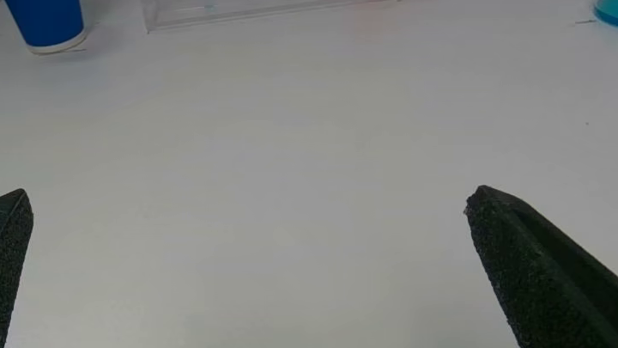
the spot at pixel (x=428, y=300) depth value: 27 centimetres.
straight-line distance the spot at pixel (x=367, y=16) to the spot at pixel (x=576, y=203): 28 centimetres.
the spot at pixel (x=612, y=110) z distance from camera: 39 centimetres.
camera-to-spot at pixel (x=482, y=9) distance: 53 centimetres.
